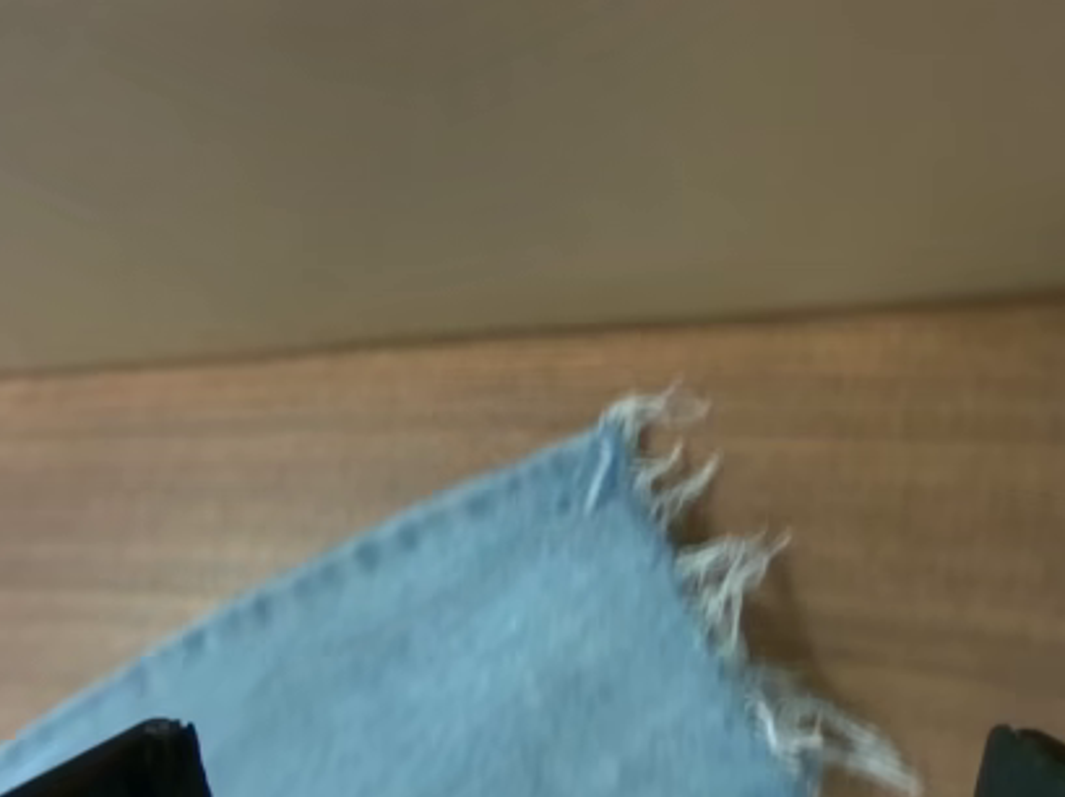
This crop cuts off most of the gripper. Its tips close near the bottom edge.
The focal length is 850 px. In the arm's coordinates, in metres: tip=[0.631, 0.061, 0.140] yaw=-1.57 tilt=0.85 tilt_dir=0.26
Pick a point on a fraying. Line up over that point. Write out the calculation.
Fraying: pixel (811, 730)
Spot straight below the gripper: (745, 784)
Offset right in the image ≈ 0.018 m
Offset up in the image ≈ 0.013 m
Image right, in the arm's axes = (cos(yaw), sin(yaw)) = (cos(-1.57), sin(-1.57)) = (0.001, -1.000)
Image up, in the arm's axes = (-sin(yaw), cos(yaw)) = (1.000, 0.001)
Move = offset right · image right + offset up · image up = 0.018 · (0.001, -1.000) + 0.013 · (1.000, 0.001) = (0.013, -0.018) m
New position = tip + move = (0.631, 0.061) + (0.013, -0.018) = (0.644, 0.043) m
Distance to move = √(0.013² + (-0.018)²) = 0.022 m
Already lined up (within 0.02 m)? 0.022 ≥ 0.02, so no
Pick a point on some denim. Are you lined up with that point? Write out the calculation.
Denim: pixel (509, 754)
Spot straight below the gripper: (745, 784)
Offset right in the image ≈ -0.069 m
Offset up in the image ≈ 0.008 m
Image right, in the arm's axes = (cos(yaw), sin(yaw)) = (cos(-1.57), sin(-1.57)) = (0.001, -1.000)
Image up, in the arm's axes = (-sin(yaw), cos(yaw)) = (1.000, 0.001)
Move = offset right · image right + offset up · image up = -0.069 · (0.001, -1.000) + 0.008 · (1.000, 0.001) = (0.008, 0.069) m
New position = tip + move = (0.631, 0.061) + (0.008, 0.069) = (0.639, 0.130) m
Distance to move = √(0.008² + 0.069²) = 0.069 m
Lined up (within 0.02 m)? 0.069 ≥ 0.02, so no
